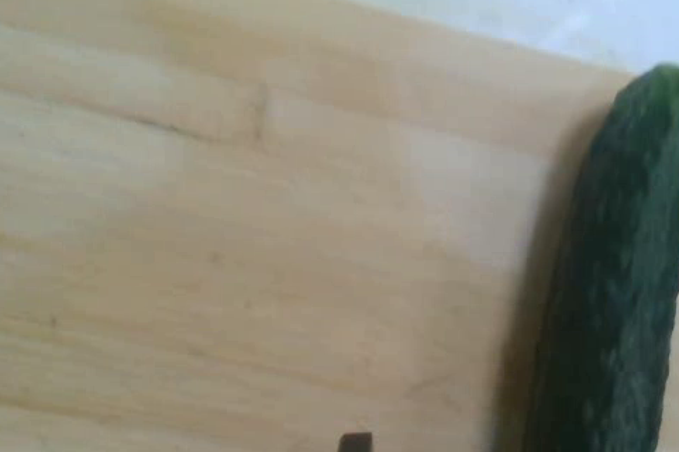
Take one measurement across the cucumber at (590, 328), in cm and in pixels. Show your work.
True size ≈ 3.7 cm
Edge pixels: (544, 321), (670, 341)
Size in pixels = √((670 − 544)² + (341 − 321)²) = 128 px
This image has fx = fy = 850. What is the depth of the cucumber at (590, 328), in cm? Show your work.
Distance from the camera = focal length × true size / size in pixels = 850 × 3.7 / 128 = 24.6 cm
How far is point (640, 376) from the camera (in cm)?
23.6
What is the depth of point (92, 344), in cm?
24.2
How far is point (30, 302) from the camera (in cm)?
24.2
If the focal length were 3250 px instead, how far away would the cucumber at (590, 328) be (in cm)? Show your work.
Distance from the camera = focal length × true size / size in pixels = 3250 × 3.7 / 128 = 93.9 cm
